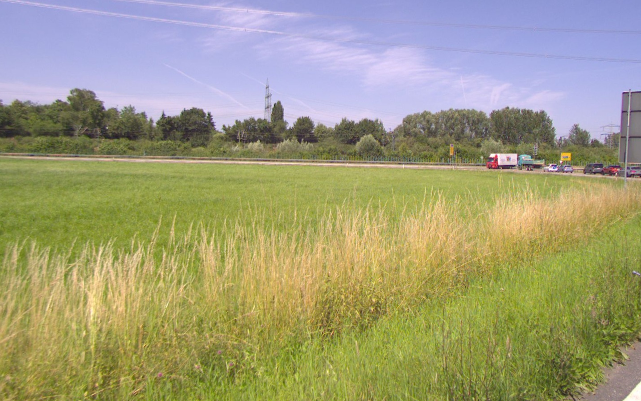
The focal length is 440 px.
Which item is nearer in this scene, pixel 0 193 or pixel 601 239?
pixel 601 239

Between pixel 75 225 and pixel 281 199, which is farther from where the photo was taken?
pixel 281 199

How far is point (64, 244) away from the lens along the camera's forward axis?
12.6 m

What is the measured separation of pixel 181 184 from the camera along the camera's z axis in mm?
32164

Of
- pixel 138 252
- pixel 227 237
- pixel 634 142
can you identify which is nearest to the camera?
pixel 138 252

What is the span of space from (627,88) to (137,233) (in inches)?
764

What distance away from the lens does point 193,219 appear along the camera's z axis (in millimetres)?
18155

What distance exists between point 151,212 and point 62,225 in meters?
4.11

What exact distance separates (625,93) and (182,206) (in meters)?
19.9

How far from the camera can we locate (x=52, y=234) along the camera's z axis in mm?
13697

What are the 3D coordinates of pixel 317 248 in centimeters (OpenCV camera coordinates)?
(-9, 135, 1325)

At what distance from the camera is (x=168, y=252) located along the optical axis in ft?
39.7

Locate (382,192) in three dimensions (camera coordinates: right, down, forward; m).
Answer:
(4.49, -0.61, 32.36)

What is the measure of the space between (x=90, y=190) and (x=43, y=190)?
2441 millimetres

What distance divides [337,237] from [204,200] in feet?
34.7

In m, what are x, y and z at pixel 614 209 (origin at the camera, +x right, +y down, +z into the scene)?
(7.89, 0.23, 11.83)

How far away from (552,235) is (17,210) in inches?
763

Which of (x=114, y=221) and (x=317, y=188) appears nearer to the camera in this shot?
(x=114, y=221)

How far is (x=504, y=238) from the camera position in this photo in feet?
23.5

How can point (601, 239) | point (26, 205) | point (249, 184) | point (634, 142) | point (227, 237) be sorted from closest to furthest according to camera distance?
1. point (601, 239)
2. point (227, 237)
3. point (634, 142)
4. point (26, 205)
5. point (249, 184)

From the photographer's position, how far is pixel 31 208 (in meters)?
19.2

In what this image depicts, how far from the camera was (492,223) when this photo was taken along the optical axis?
654cm

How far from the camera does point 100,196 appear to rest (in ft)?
78.5
